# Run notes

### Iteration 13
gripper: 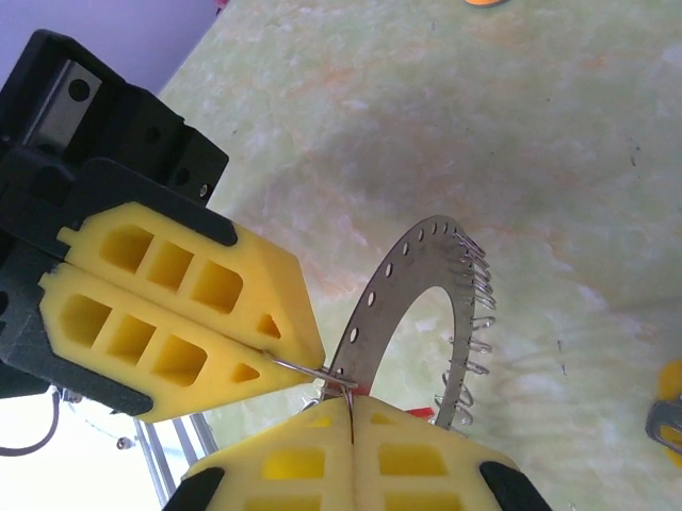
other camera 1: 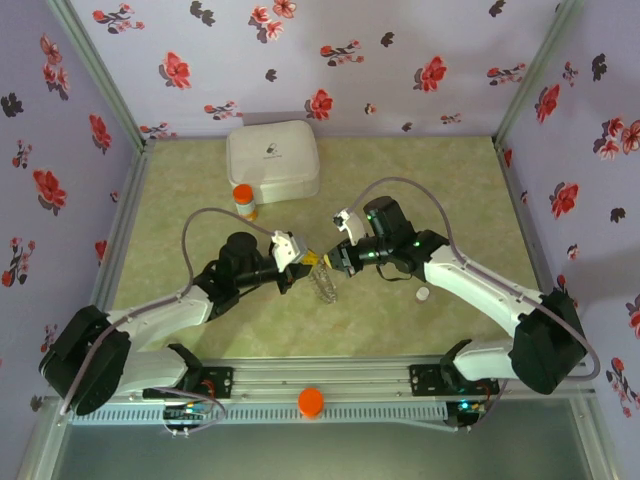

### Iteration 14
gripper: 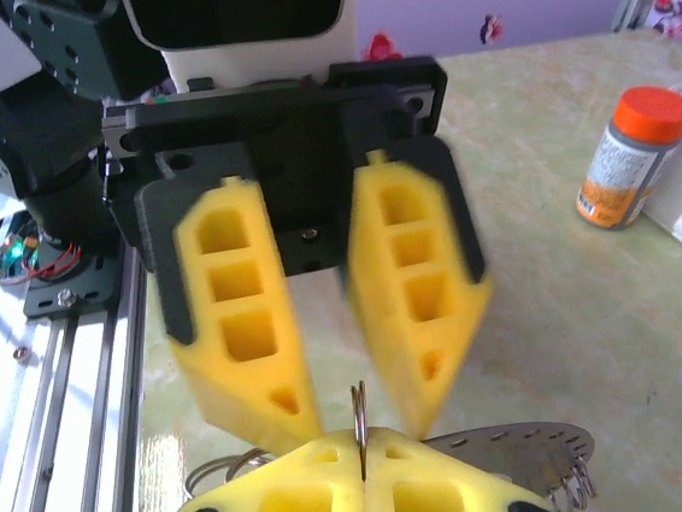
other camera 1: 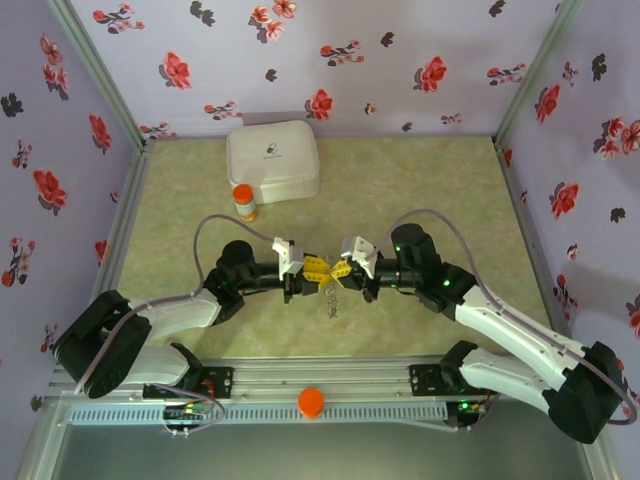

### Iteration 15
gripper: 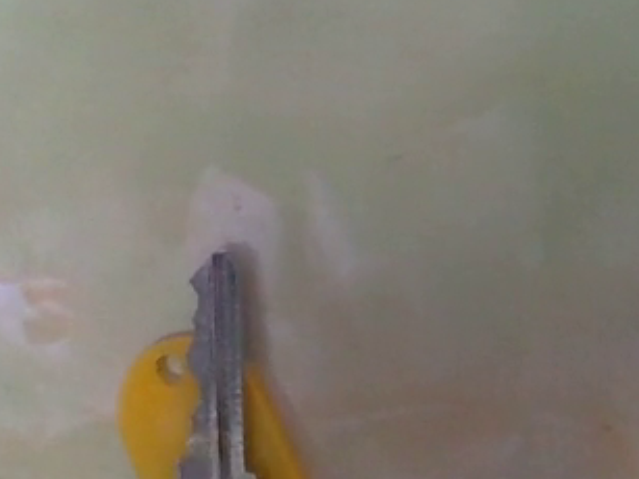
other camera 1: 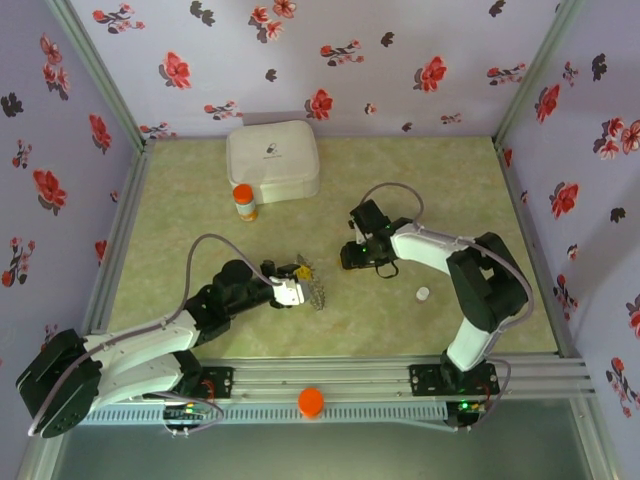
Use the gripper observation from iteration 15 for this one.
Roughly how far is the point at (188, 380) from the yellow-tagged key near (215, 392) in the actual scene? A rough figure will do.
4 millimetres
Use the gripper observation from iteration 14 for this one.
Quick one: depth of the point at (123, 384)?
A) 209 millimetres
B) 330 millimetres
B
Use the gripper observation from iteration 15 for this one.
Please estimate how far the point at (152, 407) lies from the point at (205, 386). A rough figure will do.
9 millimetres
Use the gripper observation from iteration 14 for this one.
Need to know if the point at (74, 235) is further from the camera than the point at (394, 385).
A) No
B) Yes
B
